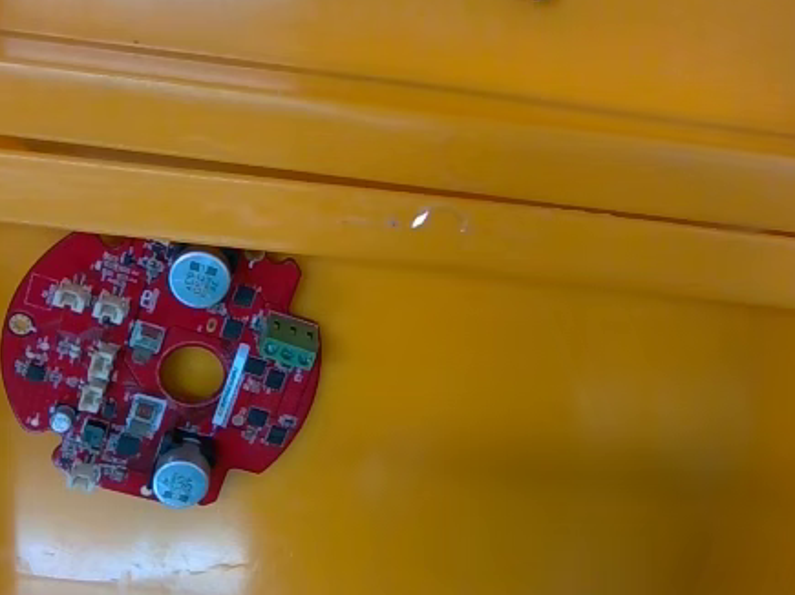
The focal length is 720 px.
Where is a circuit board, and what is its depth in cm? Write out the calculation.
Pixel: (88, 342)
Opposite edges: (2, 353), (315, 391)
Size in pixels = sqrt((315 - 2)^2 + (391 - 353)^2) = 315 px
True size ≈ 9.2 cm
Depth = focal length * true size / size in pixels = 720 * 9.2 / 315 = 21.0 cm
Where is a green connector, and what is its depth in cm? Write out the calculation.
Pixel: (289, 342)
Opposite edges: (262, 336), (317, 351)
Size in pixels = sqrt((317 - 262)^2 + (351 - 336)^2) = 57 px
True size ≈ 1.6 cm
Depth = focal length * true size / size in pixels = 720 * 1.6 / 57 = 20.2 cm
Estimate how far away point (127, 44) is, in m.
0.196
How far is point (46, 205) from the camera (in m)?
0.145
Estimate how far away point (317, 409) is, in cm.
22.7
